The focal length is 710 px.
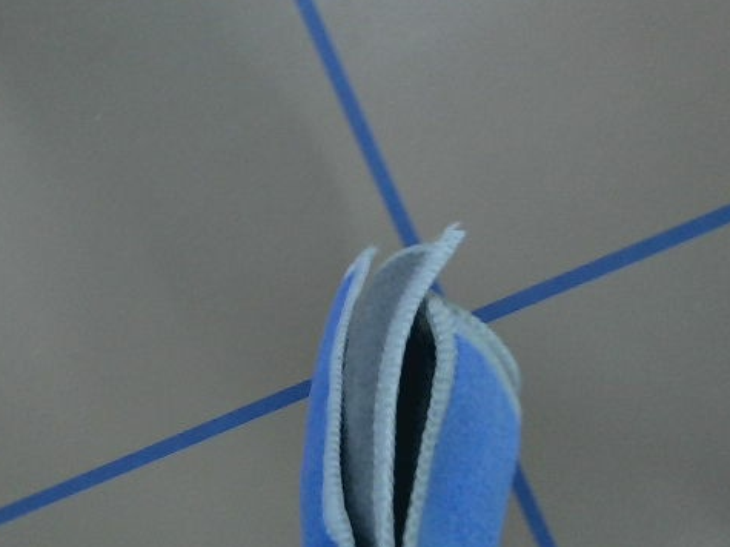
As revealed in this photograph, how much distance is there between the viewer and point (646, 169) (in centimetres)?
41.4

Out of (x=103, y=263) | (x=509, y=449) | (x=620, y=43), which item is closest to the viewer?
(x=509, y=449)

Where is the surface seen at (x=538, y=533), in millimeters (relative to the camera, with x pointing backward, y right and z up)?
(-431, 103, -155)

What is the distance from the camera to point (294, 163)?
42.6cm

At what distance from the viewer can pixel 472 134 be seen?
1.373ft

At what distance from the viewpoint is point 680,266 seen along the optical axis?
1.364 ft

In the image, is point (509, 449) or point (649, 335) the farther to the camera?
point (649, 335)

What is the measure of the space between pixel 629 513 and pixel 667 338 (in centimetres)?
10.6

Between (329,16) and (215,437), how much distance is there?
266mm

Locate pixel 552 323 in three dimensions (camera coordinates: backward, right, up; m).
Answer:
(-0.422, 0.109, -0.029)

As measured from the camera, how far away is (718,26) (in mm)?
406

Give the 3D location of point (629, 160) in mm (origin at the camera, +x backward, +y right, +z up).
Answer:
(-414, 150, 64)

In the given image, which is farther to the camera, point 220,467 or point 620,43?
point 220,467

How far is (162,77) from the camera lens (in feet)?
1.41

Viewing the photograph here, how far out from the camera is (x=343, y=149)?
1.391 ft

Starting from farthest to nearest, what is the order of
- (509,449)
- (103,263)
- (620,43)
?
(103,263)
(620,43)
(509,449)

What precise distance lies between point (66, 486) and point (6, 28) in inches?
11.54

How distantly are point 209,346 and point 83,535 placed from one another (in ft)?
0.50

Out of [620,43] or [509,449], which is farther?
[620,43]

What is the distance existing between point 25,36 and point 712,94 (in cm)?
41.0

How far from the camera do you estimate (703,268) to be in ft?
1.36

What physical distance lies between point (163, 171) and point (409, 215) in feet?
0.50

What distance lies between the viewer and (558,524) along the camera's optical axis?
0.43 meters
